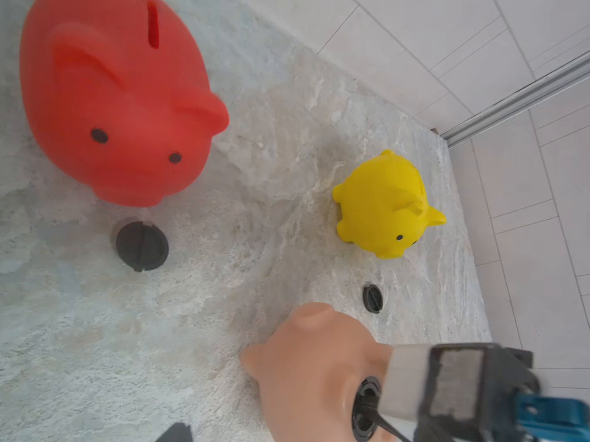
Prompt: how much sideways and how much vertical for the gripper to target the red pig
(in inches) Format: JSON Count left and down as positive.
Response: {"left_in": 3.6, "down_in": -3.3}

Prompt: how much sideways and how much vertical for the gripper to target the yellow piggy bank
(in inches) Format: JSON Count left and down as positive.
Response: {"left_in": -3.3, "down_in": 0.0}

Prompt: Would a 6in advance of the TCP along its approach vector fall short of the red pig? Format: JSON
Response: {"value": false}

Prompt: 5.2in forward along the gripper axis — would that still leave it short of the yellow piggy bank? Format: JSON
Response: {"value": true}

